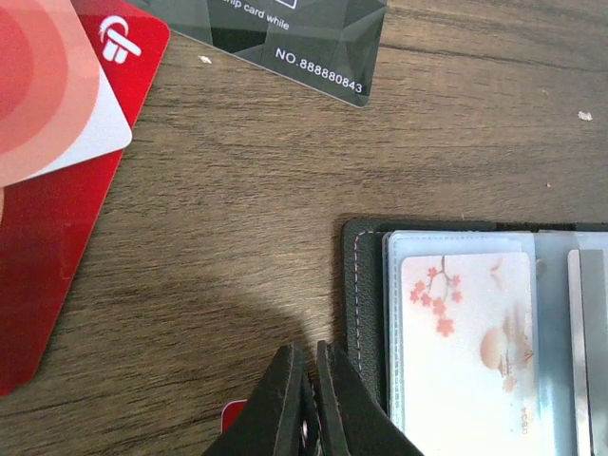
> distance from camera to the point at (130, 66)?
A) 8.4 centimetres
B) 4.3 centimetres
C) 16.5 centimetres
A)
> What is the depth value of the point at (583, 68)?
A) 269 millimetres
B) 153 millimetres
B)
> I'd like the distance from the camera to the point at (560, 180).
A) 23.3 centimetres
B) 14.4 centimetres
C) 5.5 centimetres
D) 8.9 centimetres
B)
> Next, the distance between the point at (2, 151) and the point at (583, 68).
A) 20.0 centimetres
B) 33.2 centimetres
A)
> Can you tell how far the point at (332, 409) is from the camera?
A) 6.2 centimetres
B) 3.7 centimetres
A)
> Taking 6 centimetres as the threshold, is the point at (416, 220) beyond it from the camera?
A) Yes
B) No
A)
